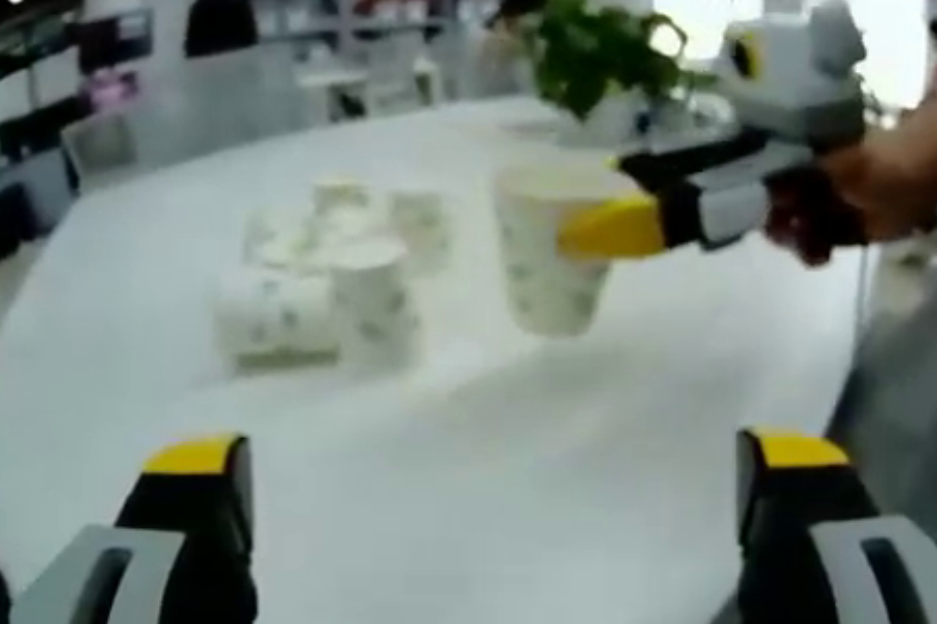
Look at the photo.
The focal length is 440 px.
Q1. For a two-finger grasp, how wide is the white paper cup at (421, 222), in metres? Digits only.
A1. 0.050

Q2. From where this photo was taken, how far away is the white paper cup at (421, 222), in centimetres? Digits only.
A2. 38.2

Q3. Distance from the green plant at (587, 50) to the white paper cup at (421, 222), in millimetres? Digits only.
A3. 508

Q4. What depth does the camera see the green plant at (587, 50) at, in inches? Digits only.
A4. 27.4

